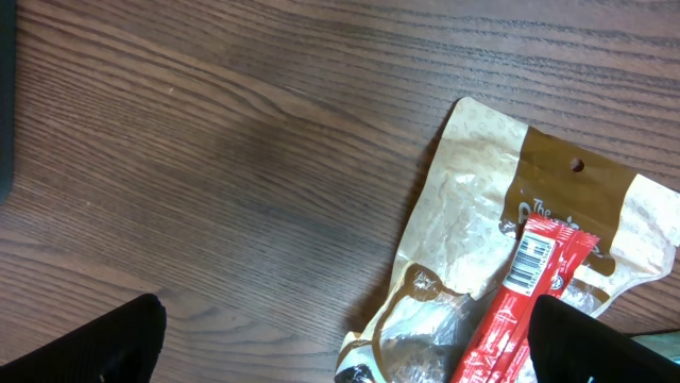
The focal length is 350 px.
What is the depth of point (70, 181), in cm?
23.3
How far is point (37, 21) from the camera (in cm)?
20.6
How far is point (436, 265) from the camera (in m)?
0.20
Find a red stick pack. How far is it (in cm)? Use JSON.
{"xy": [556, 246], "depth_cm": 17.5}
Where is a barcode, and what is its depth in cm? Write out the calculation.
Location: (534, 250)
Edge pixels: (517, 292), (540, 236)
Span in pixels = sqrt((540 - 517)**2 + (292 - 236)**2) = 61 px
Physical span ~ 3.2 cm
Depth = focal length * physical span / span in pixels = 350 * 3.2 / 61 = 18.4 cm
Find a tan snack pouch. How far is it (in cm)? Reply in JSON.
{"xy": [508, 171], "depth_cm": 19.4}
